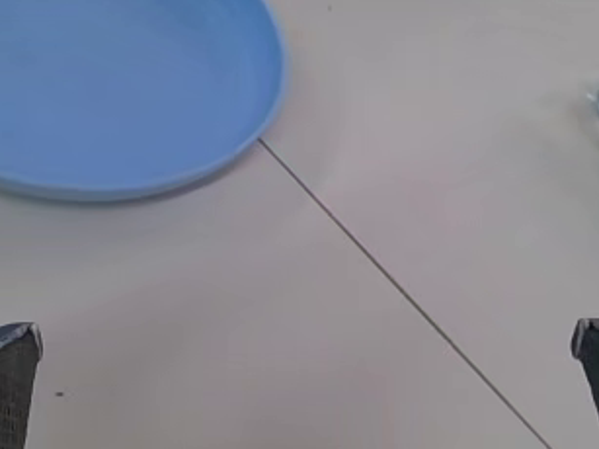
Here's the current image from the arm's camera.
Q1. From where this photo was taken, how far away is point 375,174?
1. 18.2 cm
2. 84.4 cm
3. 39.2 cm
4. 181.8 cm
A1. 3

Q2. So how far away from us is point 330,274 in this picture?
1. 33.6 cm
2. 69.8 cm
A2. 1

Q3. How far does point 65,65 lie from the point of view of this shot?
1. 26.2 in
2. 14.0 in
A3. 2

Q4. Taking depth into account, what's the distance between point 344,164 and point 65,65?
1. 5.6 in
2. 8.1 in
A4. 1

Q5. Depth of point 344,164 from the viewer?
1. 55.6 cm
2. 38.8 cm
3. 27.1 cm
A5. 2

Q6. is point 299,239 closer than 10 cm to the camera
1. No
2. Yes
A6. 1

